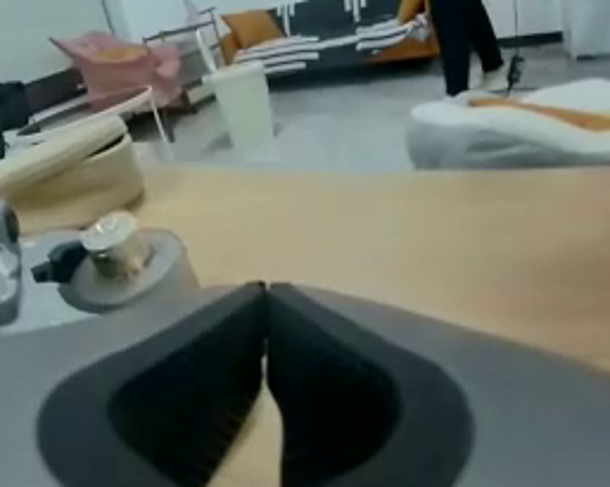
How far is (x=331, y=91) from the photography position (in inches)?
91.44

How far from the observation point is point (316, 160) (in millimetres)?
1521

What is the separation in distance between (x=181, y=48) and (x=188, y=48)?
96 mm

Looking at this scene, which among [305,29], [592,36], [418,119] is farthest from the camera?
[305,29]

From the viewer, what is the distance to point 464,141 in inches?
21.73

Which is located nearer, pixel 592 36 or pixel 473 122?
pixel 473 122

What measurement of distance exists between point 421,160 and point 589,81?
74.8 cm

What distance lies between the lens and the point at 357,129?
66.76 inches

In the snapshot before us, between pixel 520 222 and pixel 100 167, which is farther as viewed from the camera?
pixel 100 167

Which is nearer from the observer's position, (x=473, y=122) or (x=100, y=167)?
(x=100, y=167)

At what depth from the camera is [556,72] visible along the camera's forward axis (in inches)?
67.40

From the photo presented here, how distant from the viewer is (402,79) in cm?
220.4

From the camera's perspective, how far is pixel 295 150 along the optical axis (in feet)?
5.372

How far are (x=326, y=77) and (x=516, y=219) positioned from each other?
2.687m

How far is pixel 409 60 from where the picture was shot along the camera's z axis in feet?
8.049

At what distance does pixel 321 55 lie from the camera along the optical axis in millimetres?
2235

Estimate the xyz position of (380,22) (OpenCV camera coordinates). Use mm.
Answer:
(566, -1476, 2125)

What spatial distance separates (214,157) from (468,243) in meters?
1.639

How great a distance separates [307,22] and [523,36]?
1.793 meters

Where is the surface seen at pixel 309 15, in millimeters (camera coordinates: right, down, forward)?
(70, -1897, 2605)

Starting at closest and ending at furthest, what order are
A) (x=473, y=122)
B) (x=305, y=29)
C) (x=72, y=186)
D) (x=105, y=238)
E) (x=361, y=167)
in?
(x=105, y=238) → (x=72, y=186) → (x=473, y=122) → (x=361, y=167) → (x=305, y=29)

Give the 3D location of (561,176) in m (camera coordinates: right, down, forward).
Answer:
(0.252, -0.047, 0.316)

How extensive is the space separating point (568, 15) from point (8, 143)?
143.61 inches
